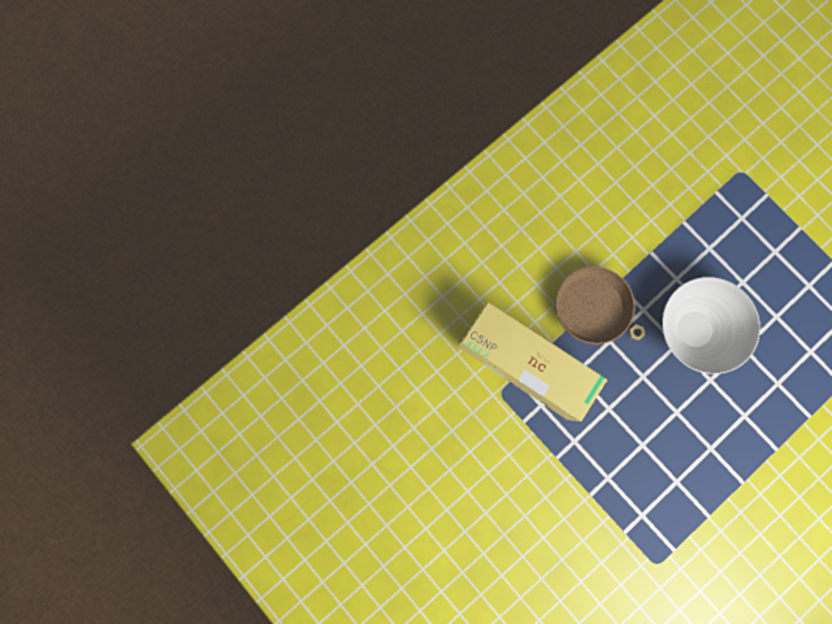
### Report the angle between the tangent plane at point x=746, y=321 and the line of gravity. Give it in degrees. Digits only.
32

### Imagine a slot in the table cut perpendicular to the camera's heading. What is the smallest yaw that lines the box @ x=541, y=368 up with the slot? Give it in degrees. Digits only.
34

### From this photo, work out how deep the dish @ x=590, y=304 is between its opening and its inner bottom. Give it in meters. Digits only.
0.019

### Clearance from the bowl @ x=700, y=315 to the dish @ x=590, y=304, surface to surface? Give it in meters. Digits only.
0.032

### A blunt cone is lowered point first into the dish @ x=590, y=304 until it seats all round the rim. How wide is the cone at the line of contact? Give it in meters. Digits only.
0.089

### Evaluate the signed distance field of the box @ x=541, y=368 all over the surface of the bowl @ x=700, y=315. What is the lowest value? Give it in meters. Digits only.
0.085

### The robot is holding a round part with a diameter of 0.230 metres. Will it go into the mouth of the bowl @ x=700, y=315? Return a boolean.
false

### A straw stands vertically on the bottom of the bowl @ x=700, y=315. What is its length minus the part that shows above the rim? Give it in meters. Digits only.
0.044

